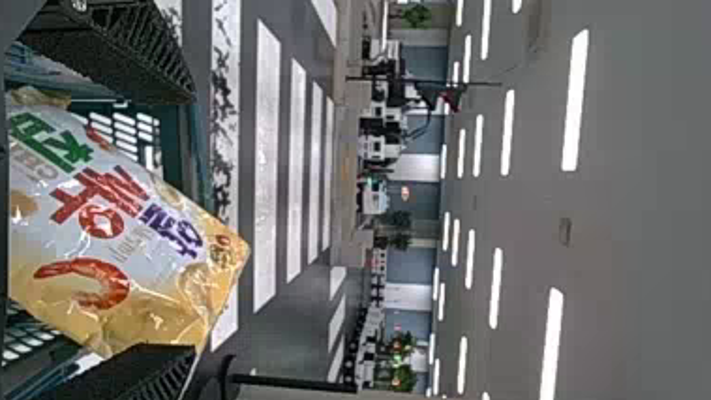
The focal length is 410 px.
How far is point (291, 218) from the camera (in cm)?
419.4
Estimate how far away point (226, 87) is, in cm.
252.4
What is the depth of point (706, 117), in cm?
215.3
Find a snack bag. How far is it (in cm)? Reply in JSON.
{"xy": [126, 260], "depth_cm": 27.6}
